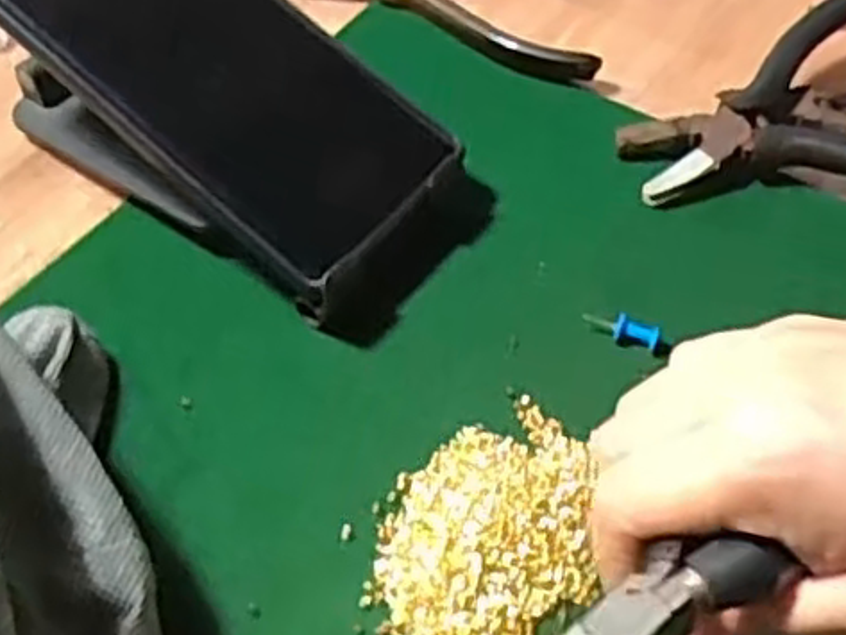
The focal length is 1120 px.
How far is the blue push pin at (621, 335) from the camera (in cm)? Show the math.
Opposite edges: (582, 316), (670, 350)
Real span ≈ 2.7 cm
Span in the image = √((670 - 582)² + (350 - 316)²) = 94 px
Depth = focal length · real span / span in the image = 1120 · 2.7 / 94 = 32.2 cm
